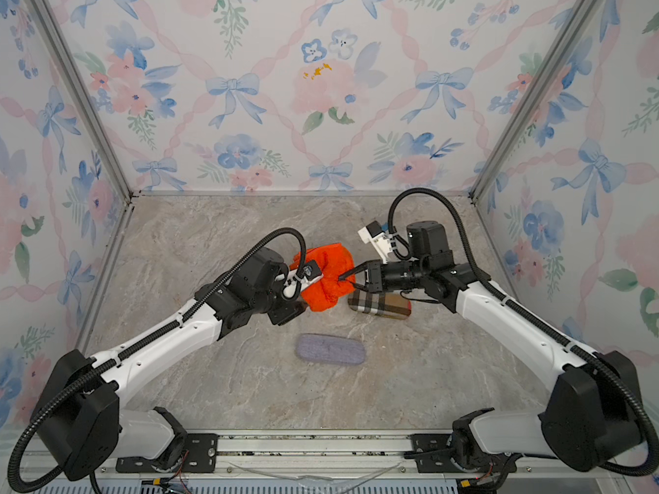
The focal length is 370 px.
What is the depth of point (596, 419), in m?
0.417
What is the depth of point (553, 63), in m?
0.893
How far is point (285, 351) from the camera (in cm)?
89.8
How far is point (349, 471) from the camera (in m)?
0.745
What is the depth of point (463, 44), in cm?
89.7
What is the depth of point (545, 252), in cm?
95.2
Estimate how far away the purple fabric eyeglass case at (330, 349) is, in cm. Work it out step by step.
Real span ≈ 17.1 cm
Opposite edges: (295, 345), (366, 353)
Span in the image = √((366 − 295)² + (353 − 345)²) = 71 px
Distance = focal length × real span / span in the image = 370 × 17.1 / 71 = 89.1 cm
